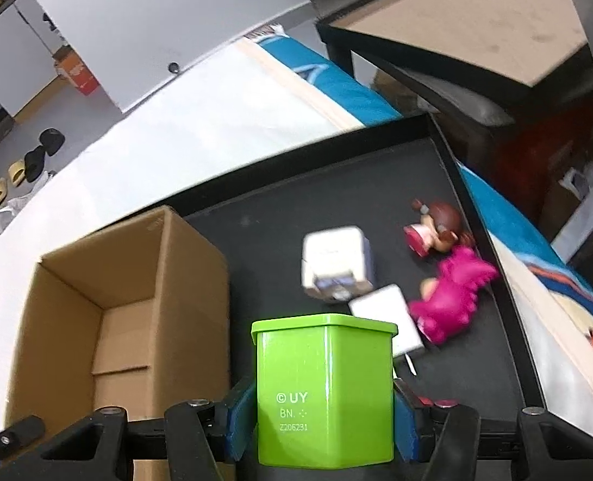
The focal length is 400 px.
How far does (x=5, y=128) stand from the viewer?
2.37m

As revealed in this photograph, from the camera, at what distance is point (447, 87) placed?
419 millimetres

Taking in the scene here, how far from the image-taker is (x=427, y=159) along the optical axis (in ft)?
1.13

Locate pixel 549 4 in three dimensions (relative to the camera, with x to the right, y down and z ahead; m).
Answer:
(0.391, -0.399, 0.476)

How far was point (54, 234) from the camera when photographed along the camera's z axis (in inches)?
20.29

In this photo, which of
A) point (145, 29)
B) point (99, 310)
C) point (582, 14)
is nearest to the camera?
point (582, 14)

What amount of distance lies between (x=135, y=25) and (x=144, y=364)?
55.21 inches

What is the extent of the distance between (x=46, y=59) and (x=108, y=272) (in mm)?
2591

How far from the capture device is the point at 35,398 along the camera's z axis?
0.26 m

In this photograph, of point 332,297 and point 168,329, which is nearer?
point 168,329

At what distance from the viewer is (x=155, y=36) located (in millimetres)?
1347

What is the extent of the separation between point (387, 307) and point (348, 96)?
0.27m

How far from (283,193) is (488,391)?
24.8 centimetres

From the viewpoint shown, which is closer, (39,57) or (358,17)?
(358,17)

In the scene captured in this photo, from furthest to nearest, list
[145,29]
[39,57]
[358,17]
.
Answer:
[39,57] → [145,29] → [358,17]

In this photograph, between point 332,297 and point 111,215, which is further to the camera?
point 111,215

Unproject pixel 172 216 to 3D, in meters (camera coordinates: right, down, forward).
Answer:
(-0.087, -0.018, 0.276)

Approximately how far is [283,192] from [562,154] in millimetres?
495

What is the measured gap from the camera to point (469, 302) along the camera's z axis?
239 mm

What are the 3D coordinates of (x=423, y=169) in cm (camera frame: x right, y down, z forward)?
(11.0, -6.5, 34.2)

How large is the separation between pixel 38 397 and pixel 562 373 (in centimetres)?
39.2

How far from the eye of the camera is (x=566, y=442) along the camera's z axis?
66mm

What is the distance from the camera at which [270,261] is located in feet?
1.14
